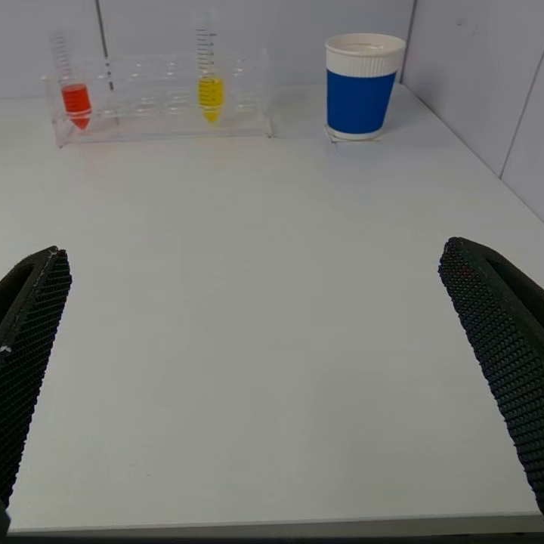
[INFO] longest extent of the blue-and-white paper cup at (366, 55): 4in.
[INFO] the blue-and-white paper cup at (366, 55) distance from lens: 18in.
